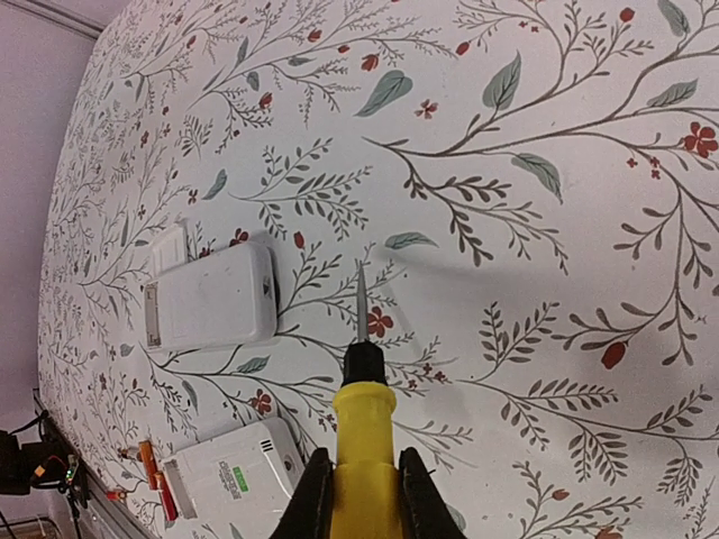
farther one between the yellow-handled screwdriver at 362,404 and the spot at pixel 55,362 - The spot at pixel 55,362
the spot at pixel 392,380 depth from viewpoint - 16.5 cm
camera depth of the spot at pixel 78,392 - 37.0 cm
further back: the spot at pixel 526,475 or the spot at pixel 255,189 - The spot at pixel 255,189
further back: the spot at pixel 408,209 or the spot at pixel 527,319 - The spot at pixel 408,209
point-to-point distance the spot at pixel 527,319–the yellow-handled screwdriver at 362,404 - 7.7 cm
